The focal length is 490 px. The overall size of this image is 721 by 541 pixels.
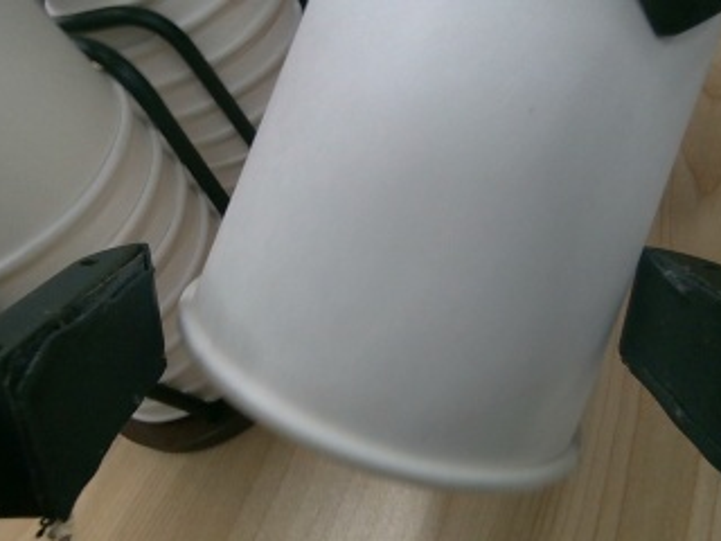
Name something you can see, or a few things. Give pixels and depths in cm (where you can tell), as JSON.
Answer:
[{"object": "paper cup", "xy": [433, 226]}, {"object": "stacked cups", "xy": [165, 226], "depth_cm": 15.0}]

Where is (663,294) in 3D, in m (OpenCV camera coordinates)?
(0.046, 0.004, 0.074)

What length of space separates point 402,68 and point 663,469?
0.157 m

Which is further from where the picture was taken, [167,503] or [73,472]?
[167,503]

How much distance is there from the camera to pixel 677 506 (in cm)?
14.8

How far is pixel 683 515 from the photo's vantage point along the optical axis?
14.6cm

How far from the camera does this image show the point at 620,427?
164 millimetres

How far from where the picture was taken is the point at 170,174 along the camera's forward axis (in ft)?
0.506

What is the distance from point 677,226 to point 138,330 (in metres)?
0.200

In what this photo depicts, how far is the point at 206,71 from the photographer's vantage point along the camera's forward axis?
0.564 feet

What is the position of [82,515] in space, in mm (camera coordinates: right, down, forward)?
(-120, 105, 209)

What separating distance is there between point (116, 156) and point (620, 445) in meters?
0.178

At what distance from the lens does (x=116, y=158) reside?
13.0cm

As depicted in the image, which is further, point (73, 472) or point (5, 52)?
point (5, 52)

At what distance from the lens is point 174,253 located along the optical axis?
15.4 centimetres

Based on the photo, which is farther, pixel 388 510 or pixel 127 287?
pixel 388 510

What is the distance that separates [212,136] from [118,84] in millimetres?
53

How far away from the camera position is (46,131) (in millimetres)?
115
